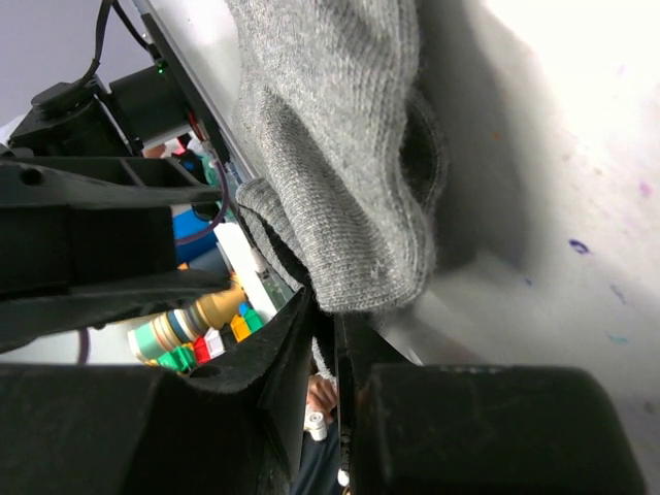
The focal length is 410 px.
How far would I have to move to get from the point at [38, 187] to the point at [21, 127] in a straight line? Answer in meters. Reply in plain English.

From the point at [38, 187] to the point at [21, 127] it is 0.231 m.

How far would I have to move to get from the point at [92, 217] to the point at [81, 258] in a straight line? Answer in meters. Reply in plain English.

From the point at [92, 217] to the point at [81, 258] it is 0.022 m.

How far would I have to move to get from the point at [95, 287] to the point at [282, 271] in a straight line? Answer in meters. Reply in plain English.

From the point at [95, 287] to the point at [282, 271] it is 0.099 m.

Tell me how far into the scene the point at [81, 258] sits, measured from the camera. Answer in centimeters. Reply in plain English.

The z-distance from the camera to the point at [81, 258] is 20.3 cm.

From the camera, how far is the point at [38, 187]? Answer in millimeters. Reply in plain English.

From the lens, the point at [38, 187] is about 173 mm away.

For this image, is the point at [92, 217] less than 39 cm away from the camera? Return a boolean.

true

